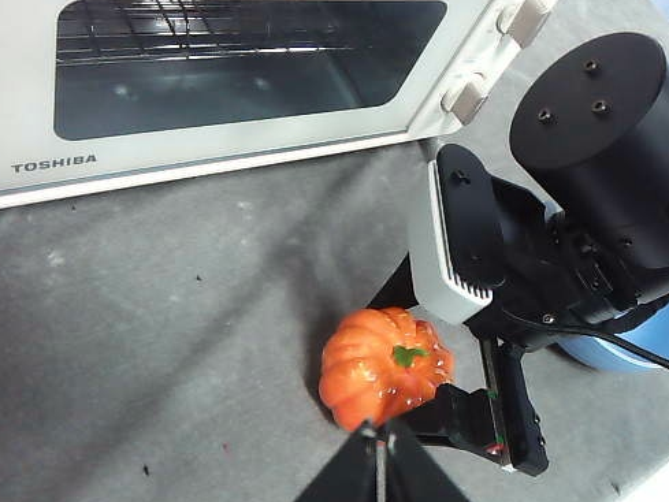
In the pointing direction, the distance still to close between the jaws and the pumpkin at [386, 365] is 20 centimeters.
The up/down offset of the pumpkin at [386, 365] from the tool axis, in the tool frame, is 9 centimeters down.
